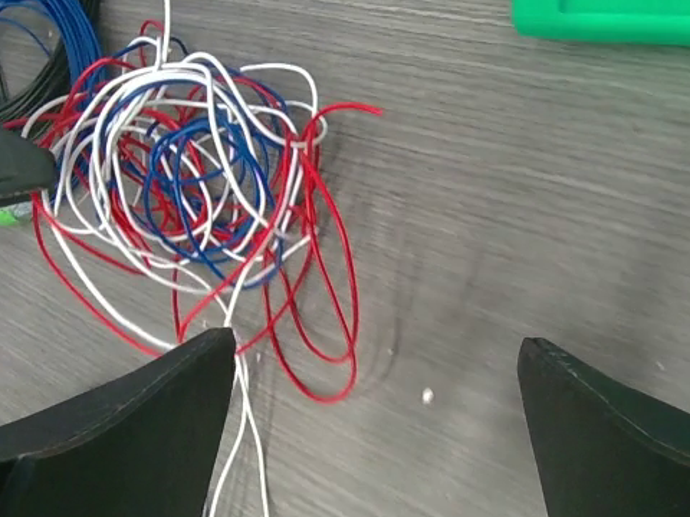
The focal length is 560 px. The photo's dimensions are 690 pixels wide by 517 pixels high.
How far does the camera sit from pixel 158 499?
10.3 cm

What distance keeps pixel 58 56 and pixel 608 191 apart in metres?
0.294

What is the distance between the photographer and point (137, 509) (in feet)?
0.310

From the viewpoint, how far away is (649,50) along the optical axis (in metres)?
0.185

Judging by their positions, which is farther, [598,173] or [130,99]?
[130,99]

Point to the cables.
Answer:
(196, 171)

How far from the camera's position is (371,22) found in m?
0.239

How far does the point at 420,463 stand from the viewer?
0.209 meters

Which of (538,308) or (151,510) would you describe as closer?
(151,510)

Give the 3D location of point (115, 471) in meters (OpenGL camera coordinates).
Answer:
(-0.035, -0.033, -0.087)

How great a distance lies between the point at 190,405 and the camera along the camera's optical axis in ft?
0.394

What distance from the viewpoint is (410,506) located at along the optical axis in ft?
0.685

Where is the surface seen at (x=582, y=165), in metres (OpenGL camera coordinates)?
(0.083, 0.032, -0.191)

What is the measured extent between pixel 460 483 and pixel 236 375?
0.110 meters

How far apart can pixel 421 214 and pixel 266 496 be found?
137 mm

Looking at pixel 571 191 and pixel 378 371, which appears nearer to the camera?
pixel 571 191

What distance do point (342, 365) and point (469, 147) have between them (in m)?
0.100

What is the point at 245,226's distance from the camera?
0.246 metres
